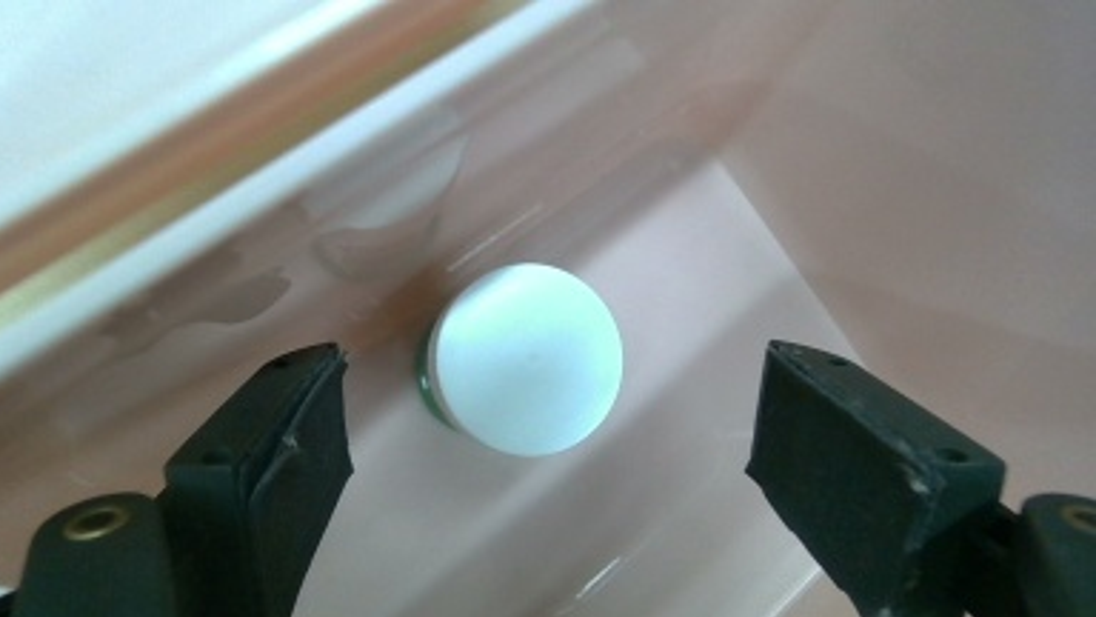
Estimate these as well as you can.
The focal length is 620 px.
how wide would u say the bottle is ~4.0 centimeters.
